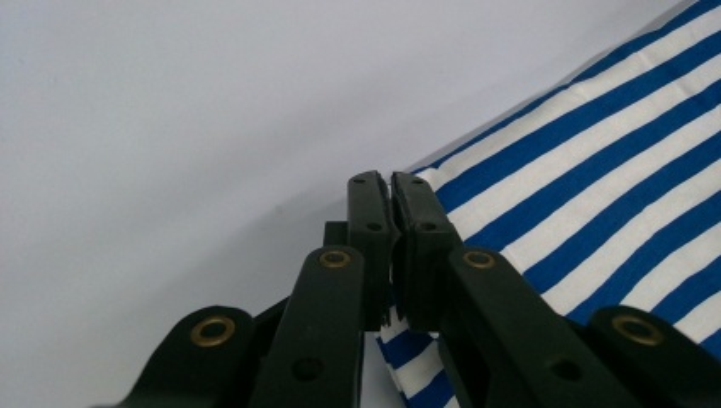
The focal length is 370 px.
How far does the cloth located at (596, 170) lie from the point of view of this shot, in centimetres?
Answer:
roughly 13.9 cm
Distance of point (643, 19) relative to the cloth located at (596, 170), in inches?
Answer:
roughly 4.1 in
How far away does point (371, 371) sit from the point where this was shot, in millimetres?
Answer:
roughly 122 mm
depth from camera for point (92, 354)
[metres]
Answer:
roughly 0.115 m
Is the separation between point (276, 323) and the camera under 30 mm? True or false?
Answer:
false
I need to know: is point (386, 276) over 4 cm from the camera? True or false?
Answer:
true
